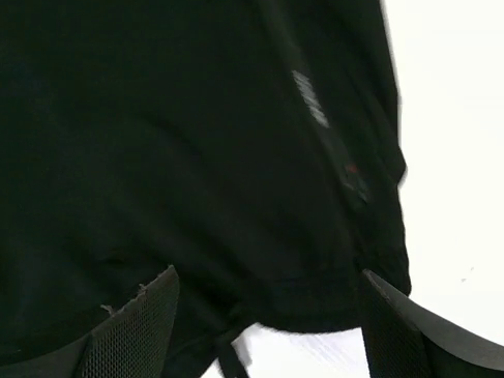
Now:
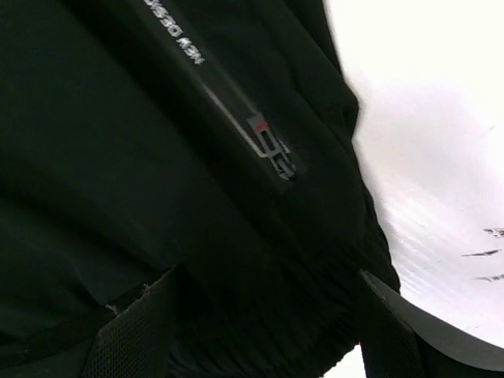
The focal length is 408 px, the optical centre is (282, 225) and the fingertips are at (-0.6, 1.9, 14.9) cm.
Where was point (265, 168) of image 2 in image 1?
[349, 194]
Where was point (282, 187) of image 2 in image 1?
[356, 207]
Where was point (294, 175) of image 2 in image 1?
[367, 202]
